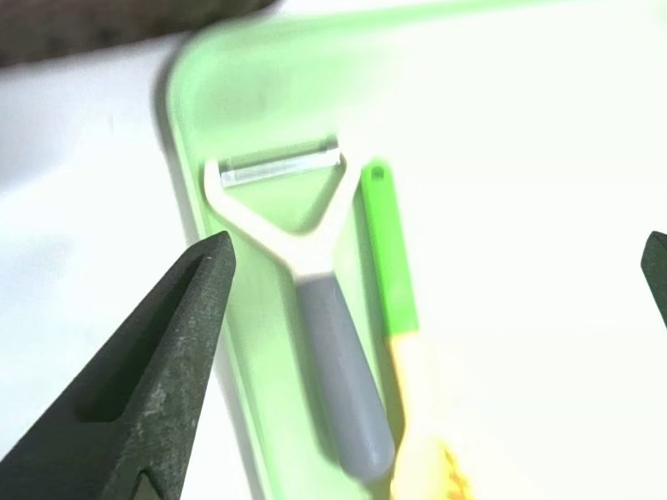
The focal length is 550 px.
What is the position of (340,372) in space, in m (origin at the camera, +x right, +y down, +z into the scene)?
(0.004, 0.049, 0.220)

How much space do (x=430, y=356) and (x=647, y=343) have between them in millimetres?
111

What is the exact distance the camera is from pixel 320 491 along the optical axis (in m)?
0.231

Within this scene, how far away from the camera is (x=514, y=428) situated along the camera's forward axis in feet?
0.794

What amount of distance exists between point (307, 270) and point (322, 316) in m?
0.020

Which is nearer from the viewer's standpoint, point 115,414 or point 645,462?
point 115,414

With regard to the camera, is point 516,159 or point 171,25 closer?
point 171,25

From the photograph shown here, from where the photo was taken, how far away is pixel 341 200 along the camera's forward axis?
23.9cm

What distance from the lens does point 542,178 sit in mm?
261

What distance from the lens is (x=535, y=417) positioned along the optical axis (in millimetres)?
244

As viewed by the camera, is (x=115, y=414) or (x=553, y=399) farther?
(x=553, y=399)

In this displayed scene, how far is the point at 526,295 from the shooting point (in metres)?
0.252

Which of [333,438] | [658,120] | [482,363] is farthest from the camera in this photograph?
[658,120]

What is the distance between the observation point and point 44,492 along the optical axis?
66 millimetres

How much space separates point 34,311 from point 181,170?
0.265ft

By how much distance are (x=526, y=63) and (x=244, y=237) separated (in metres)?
0.162

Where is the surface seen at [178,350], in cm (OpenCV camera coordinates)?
(-2.4, 1.6, 9.0)

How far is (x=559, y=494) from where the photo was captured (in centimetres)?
24.0

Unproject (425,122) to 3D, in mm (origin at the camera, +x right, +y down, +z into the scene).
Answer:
(44, -60, 259)

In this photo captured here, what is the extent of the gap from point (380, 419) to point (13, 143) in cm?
18.7

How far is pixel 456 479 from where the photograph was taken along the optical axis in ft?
0.751

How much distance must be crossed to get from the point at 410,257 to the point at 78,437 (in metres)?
0.189

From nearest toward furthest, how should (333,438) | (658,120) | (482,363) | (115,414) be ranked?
(115,414), (333,438), (482,363), (658,120)
